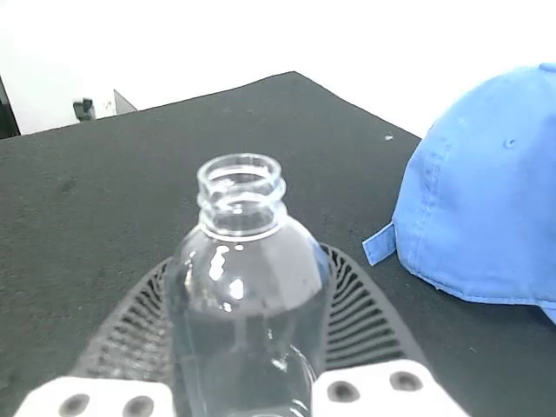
**Question:** Find how much deeper the spot at column 277, row 103 is than the spot at column 334, row 239 in this image. (in centimeters) Tell me briefly.
**Answer:** I'd say 19.4cm.

**Question:** Find the distance between the spot at column 230, row 48 and the camera. (in centimeters) Tell me briefly.
**Answer:** Maybe 68.0cm.

**Question:** Which is the far one, the spot at column 44, row 359 or the spot at column 461, row 16? Tell me briefly.
**Answer:** My answer is the spot at column 461, row 16.

**Question:** Tell me the distance between the camera and the spot at column 115, row 196. (in centimeters) Tell me briefly.
**Answer:** Close to 32.6cm.

**Question:** i need the depth for the spot at column 361, row 203
(in centimeters) Tell me briefly.
**Answer:** Roughly 34.4cm.

**Question:** Let me check the distance from the spot at column 277, row 103 to the spot at column 361, row 203. (in centimeters) Tell me briefly.
**Answer:** ~21.2cm

**Question:** Measure the spot at column 115, row 196 to the spot at column 44, row 359, straight line. (in centimeters) Tell me briefly.
**Answer:** I'd say 14.8cm.

